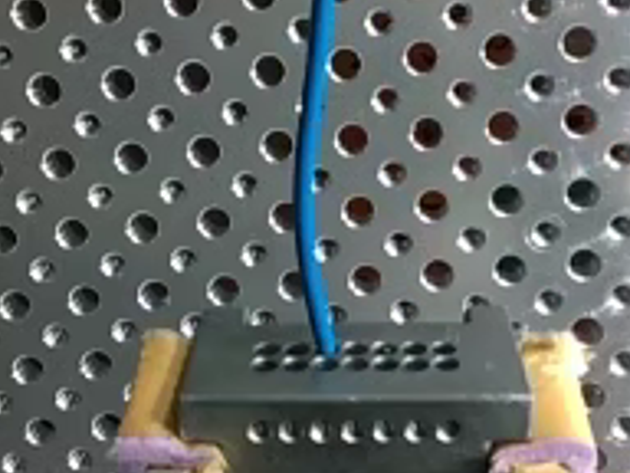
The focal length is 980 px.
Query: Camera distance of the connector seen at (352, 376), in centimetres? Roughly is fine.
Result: About 11 cm from the camera.
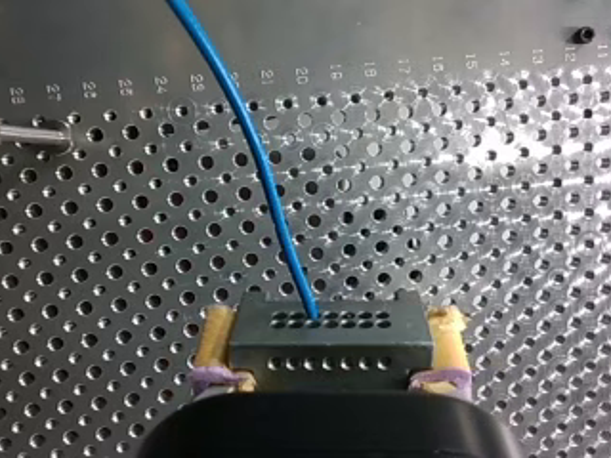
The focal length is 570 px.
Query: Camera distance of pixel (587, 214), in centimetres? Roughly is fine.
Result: About 34 cm from the camera.
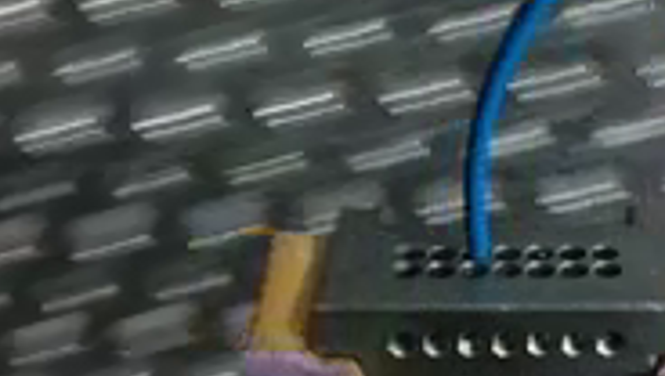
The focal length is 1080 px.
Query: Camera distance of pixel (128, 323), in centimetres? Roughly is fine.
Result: About 19 cm from the camera.
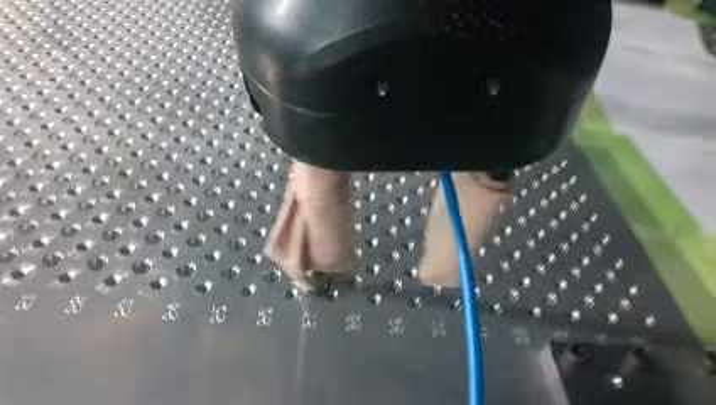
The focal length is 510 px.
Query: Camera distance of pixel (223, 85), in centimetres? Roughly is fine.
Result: About 39 cm from the camera.
